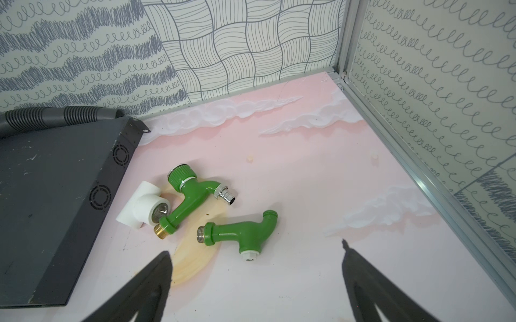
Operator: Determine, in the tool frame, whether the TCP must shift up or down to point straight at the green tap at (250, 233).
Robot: It's down.
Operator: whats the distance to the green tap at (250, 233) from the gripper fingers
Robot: Distance is 13.8 centimetres.
